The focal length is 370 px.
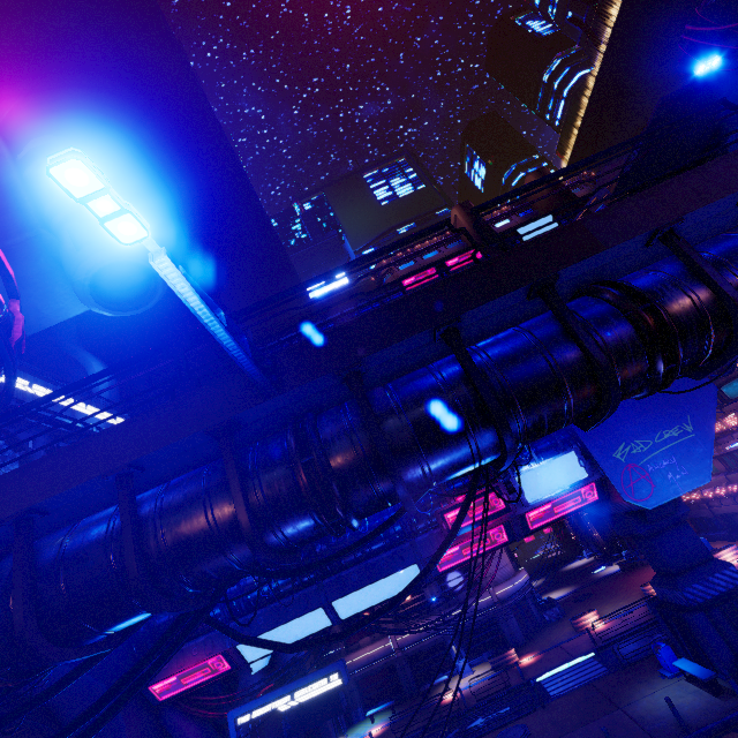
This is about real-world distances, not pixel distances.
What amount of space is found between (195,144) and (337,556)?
6241 cm

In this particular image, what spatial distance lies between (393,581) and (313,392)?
16.4m

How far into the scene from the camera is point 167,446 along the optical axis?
16.7 ft

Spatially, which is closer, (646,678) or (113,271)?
(646,678)

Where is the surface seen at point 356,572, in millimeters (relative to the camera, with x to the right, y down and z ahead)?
(-595, 9997, 18125)

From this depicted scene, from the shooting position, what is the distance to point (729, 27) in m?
9.87

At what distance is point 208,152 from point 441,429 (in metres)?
63.3

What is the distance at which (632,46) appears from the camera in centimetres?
7425

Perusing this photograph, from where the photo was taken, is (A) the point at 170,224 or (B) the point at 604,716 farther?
(A) the point at 170,224

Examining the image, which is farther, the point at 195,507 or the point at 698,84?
the point at 698,84

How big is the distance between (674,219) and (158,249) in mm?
6597

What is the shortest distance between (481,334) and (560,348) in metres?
1.36

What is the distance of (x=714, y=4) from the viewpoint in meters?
10.3

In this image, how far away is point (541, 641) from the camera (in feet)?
101

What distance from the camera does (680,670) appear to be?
1762 centimetres

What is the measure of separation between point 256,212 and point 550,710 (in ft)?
236

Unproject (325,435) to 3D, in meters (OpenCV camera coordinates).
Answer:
(-0.60, 0.92, 5.10)

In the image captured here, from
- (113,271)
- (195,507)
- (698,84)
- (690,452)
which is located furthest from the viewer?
(113,271)

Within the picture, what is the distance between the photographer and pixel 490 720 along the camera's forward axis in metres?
22.6

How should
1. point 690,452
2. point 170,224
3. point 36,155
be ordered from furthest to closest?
point 170,224
point 36,155
point 690,452

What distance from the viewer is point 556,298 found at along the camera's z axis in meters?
5.16

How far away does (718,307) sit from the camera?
500 cm

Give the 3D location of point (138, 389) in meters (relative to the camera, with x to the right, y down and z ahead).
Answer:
(-26.20, 2.30, 42.03)
